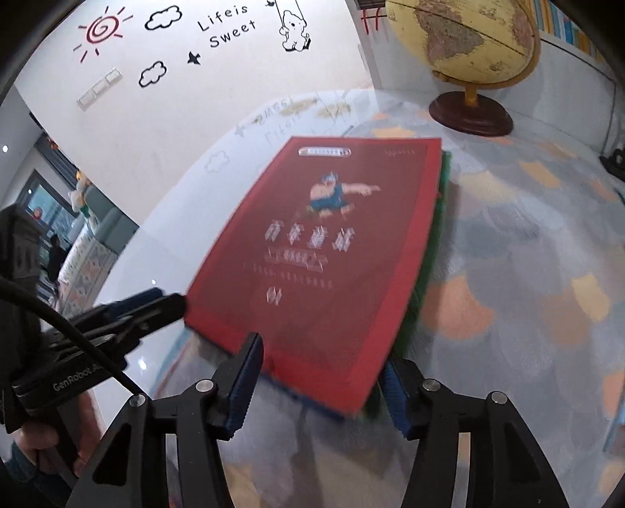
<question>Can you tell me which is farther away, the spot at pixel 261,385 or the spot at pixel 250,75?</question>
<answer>Comparing the spot at pixel 261,385 with the spot at pixel 250,75, the object at greater depth is the spot at pixel 250,75.</answer>
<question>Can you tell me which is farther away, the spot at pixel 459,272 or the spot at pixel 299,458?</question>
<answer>When the spot at pixel 459,272 and the spot at pixel 299,458 are compared by camera distance, the farther is the spot at pixel 459,272.</answer>
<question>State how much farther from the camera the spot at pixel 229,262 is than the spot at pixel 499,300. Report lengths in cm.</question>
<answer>Along the depth axis, the spot at pixel 229,262 lies beyond the spot at pixel 499,300 by 4.9 cm.</answer>
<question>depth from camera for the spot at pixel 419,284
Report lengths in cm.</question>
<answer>The distance from the camera to the spot at pixel 419,284 is 15.0 cm.</answer>
